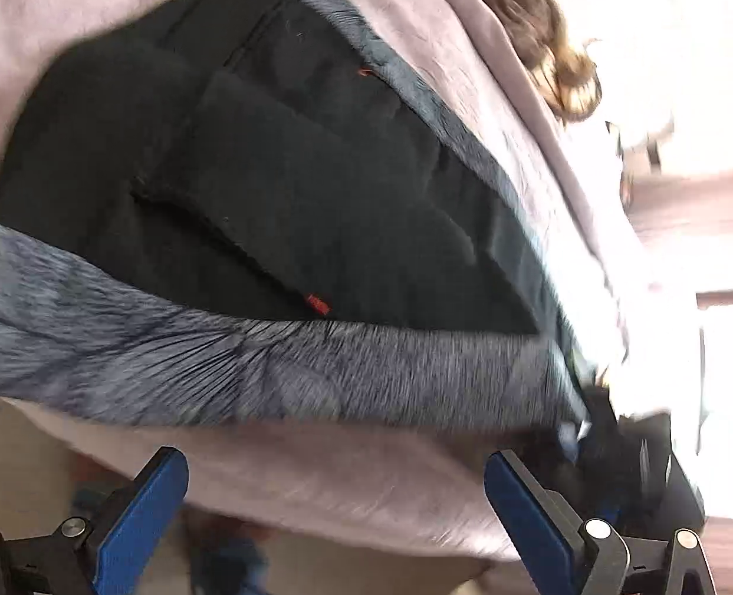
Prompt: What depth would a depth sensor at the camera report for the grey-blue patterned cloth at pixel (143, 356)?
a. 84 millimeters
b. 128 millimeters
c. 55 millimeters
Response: b.

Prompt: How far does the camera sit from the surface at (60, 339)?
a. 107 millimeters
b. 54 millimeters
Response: a.

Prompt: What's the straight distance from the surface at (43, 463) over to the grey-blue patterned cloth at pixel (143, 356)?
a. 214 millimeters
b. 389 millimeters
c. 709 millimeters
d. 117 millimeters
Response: c.

